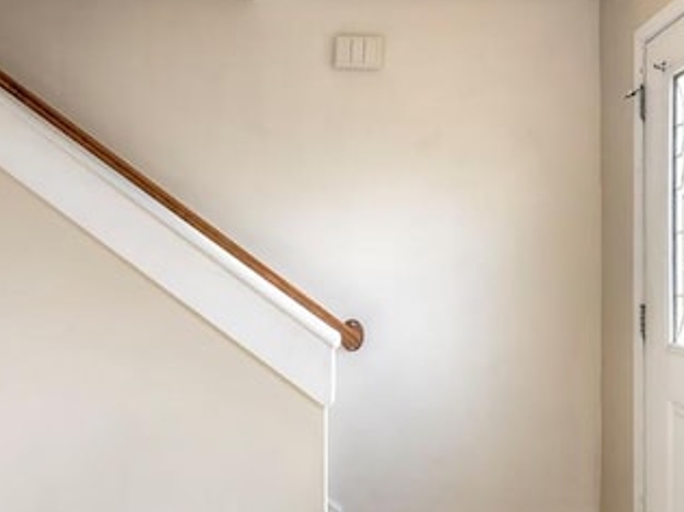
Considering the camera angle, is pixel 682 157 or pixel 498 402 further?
pixel 498 402

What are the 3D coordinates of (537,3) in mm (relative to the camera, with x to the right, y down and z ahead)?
(760, -976, 2542)

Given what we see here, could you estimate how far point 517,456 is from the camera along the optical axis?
2.44 m

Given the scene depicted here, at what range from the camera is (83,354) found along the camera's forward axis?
4.81 feet

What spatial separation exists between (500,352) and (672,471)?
0.73 m

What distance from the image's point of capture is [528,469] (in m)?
2.44

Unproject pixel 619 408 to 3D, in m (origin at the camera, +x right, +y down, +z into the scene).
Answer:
(1.03, 0.57, 2.28)

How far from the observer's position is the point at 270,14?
254 cm

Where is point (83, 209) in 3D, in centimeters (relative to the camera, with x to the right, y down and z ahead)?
(-62, -11, 147)

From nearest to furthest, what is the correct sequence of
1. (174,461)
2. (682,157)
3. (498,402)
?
(174,461) → (682,157) → (498,402)

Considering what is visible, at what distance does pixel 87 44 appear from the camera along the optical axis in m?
2.54

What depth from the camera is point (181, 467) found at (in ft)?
4.73

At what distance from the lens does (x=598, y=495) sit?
2.42 metres

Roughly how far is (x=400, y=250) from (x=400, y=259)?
0.11 ft

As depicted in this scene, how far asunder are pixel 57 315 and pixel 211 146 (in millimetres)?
1197

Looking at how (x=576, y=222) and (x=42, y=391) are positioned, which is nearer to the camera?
(x=42, y=391)

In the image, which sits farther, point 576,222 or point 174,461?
point 576,222

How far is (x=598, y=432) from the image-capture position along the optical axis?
2.45 meters

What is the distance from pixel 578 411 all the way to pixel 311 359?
4.90ft

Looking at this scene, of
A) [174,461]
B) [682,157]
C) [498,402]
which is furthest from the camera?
[498,402]

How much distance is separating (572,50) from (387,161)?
2.76 ft

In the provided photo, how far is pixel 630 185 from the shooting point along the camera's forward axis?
7.30 feet

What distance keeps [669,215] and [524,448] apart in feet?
3.43
